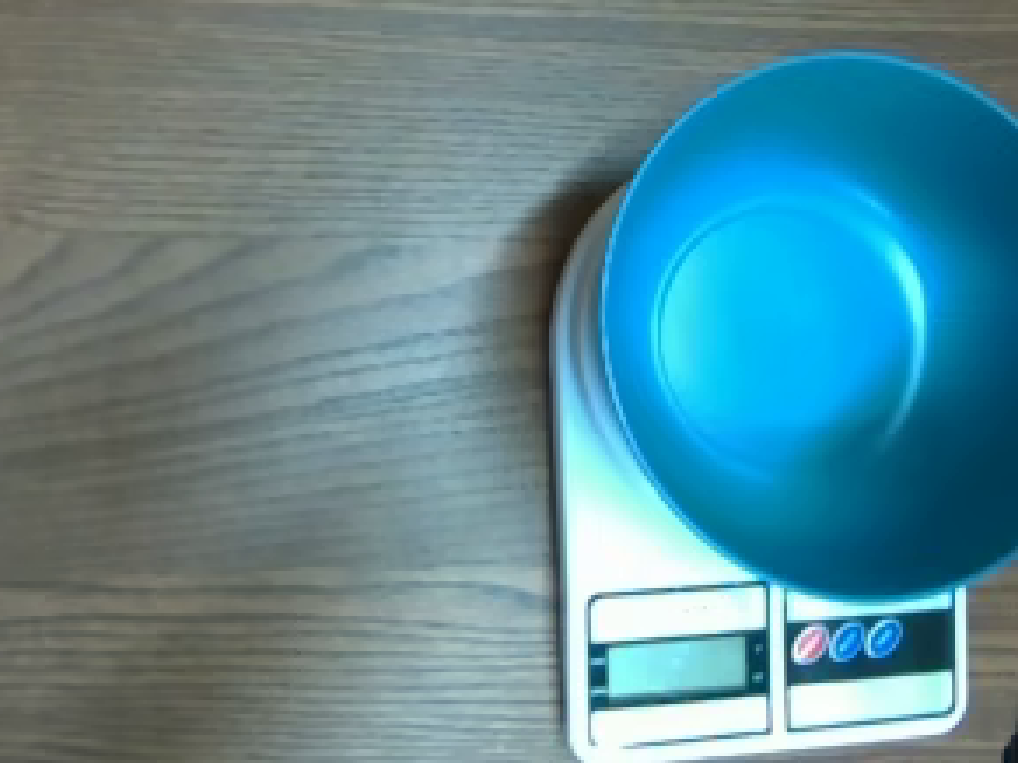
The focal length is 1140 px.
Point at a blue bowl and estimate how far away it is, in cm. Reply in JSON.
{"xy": [855, 278], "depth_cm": 41.3}
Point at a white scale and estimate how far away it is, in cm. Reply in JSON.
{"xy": [722, 666], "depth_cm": 40.6}
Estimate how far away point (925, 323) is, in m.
0.411
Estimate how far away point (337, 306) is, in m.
0.418
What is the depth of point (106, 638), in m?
0.389
